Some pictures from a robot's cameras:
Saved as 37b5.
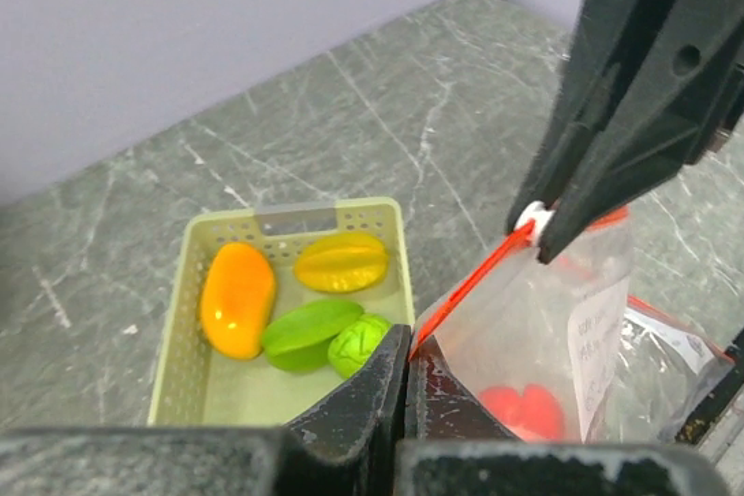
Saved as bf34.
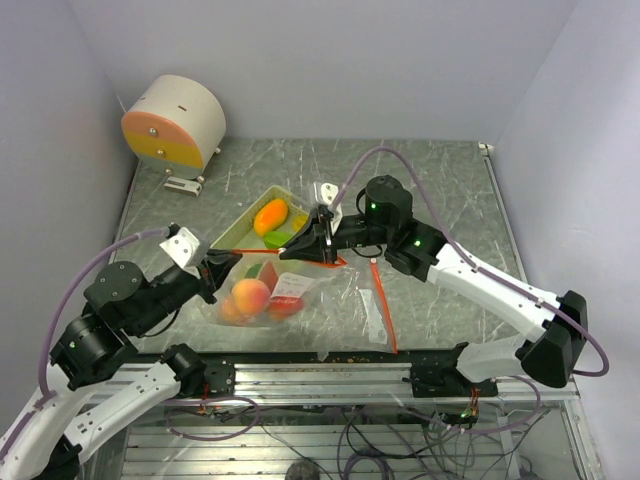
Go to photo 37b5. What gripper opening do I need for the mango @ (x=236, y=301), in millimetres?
65 millimeters
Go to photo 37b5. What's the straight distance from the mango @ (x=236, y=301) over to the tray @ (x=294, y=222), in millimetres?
98 millimeters
